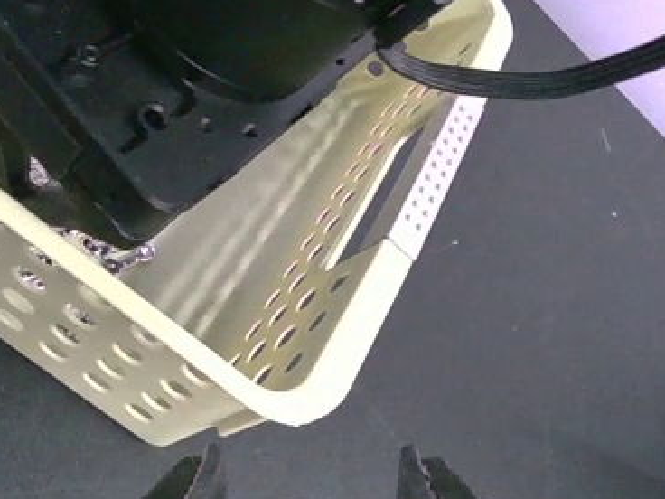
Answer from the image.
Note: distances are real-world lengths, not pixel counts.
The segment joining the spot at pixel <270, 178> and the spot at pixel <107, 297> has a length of 15.3 cm.
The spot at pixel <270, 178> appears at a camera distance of 29.1 cm.
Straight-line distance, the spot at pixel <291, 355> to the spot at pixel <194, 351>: 3.9 cm.
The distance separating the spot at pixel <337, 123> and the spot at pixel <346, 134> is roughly 0.8 cm.
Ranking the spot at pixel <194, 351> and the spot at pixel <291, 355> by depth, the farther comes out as the spot at pixel <291, 355>.
